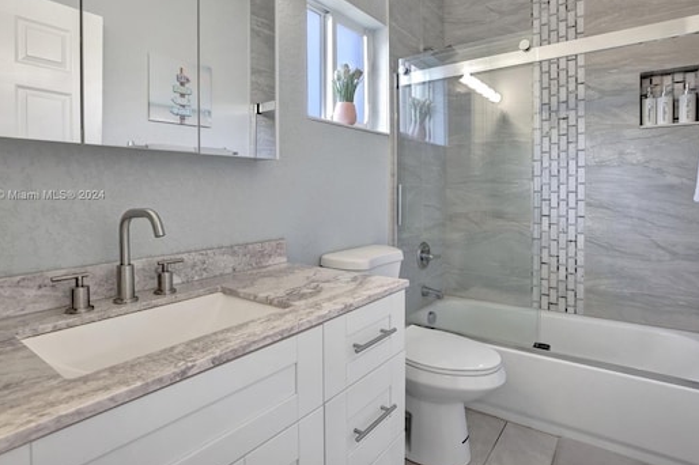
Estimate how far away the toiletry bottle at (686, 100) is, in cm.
217.2
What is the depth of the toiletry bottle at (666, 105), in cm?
221.9
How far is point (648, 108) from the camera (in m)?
2.289
